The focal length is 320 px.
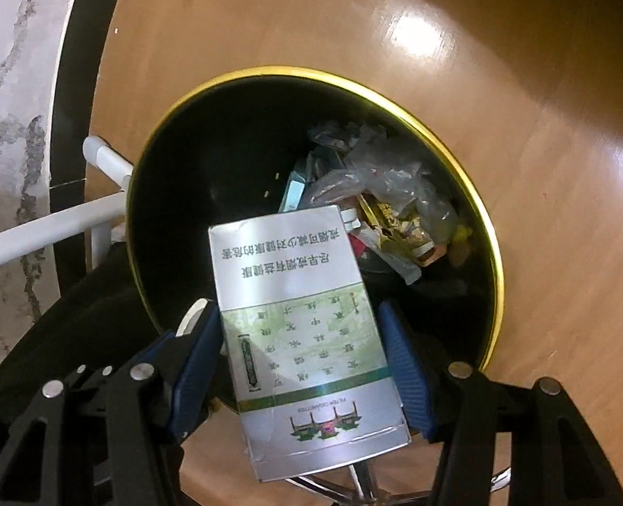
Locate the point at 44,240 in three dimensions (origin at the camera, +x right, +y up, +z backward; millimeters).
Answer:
(-422, 13, -381)

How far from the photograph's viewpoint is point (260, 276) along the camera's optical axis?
0.400 feet

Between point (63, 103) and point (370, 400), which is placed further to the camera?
point (63, 103)

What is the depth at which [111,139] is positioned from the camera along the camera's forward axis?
49.8cm

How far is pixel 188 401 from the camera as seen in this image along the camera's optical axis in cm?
7.6

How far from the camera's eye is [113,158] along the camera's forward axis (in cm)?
50.2

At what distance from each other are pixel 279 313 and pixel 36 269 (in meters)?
0.884

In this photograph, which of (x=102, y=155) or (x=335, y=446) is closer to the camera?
(x=335, y=446)

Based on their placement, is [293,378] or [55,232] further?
[55,232]

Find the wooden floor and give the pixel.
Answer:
[563, 148]

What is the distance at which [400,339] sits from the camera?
0.320 ft

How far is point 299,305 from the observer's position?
118mm

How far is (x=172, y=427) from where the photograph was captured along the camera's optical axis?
62 mm

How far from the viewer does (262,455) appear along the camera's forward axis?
94mm

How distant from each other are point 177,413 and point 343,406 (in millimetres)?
59

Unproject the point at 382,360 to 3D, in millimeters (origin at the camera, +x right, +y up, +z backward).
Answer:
(26, -39, -110)

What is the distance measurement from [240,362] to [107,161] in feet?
1.913

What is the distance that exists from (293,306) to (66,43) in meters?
0.706
